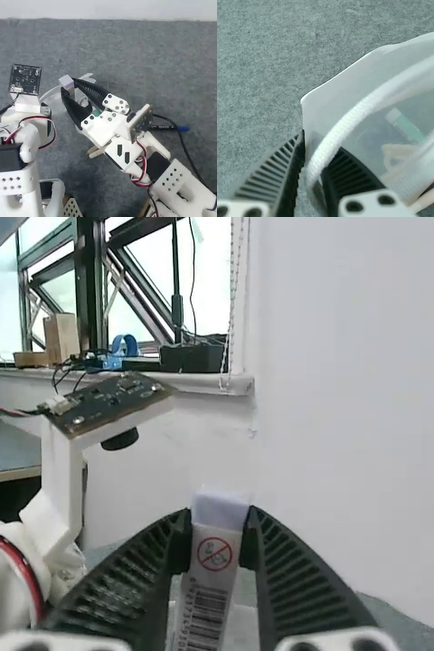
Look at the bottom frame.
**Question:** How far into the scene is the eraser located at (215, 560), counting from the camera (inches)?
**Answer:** 5.0 in.

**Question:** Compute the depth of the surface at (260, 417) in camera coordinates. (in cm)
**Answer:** 67.3 cm, roughly.

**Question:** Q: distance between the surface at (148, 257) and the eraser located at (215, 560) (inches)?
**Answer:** 53.5 in

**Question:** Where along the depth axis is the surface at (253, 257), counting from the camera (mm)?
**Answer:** I'd say 653 mm.

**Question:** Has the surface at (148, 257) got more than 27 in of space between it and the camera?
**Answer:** yes

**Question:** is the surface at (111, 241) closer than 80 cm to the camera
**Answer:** no

